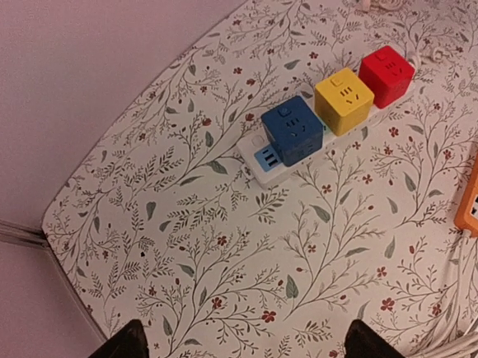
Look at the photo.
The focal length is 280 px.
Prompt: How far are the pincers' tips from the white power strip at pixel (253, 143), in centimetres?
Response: 33.1 centimetres.

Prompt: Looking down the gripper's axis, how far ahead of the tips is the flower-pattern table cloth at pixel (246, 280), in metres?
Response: 0.231 metres from the fingertips.

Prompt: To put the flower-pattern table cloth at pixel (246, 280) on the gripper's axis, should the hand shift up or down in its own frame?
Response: Go down.

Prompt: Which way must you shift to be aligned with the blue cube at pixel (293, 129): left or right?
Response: That's right.

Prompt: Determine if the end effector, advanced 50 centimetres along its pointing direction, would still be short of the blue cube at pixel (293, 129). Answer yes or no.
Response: No.

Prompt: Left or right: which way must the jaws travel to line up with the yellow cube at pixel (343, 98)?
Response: right

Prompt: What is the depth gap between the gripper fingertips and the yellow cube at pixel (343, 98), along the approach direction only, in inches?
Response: 11.2 inches forward.

